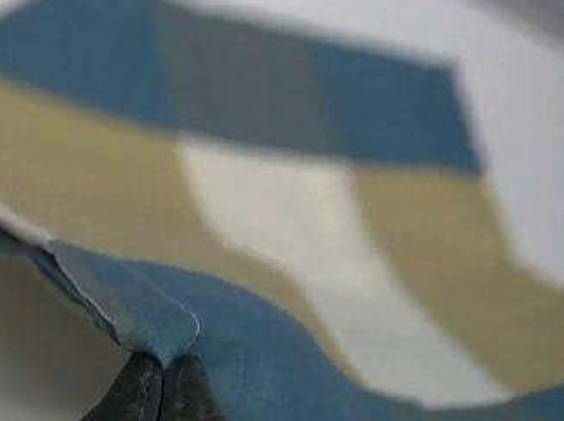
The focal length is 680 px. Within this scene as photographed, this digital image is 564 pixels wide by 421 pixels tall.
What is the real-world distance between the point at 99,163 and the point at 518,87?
456 mm

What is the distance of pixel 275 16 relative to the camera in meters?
0.512

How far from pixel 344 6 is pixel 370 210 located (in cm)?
18.9

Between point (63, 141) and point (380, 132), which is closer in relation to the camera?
point (63, 141)

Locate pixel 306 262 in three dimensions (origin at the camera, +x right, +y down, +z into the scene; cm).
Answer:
(1.4, 3.2, 41.6)

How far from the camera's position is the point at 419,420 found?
39.9 centimetres

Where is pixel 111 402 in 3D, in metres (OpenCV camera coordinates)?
(-0.028, 0.032, 0.107)

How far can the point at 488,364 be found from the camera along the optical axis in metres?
0.454

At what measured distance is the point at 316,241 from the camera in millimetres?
429

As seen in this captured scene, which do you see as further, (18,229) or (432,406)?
(432,406)

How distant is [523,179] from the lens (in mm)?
617

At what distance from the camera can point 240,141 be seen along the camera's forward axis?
42.8 centimetres

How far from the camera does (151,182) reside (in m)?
0.374

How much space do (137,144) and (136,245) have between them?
0.066 metres

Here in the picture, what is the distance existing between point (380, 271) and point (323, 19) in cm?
20.9

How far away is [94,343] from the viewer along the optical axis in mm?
321

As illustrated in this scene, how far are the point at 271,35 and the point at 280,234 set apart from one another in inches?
6.28

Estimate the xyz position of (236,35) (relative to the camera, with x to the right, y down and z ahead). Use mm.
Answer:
(-32, -117, 473)

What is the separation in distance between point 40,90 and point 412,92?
0.311 metres

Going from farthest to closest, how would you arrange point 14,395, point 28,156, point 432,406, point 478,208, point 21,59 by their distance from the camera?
point 478,208 → point 432,406 → point 21,59 → point 28,156 → point 14,395

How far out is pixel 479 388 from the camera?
0.440m

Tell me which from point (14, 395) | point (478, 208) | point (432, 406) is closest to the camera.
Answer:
point (14, 395)

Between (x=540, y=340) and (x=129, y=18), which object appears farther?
(x=540, y=340)
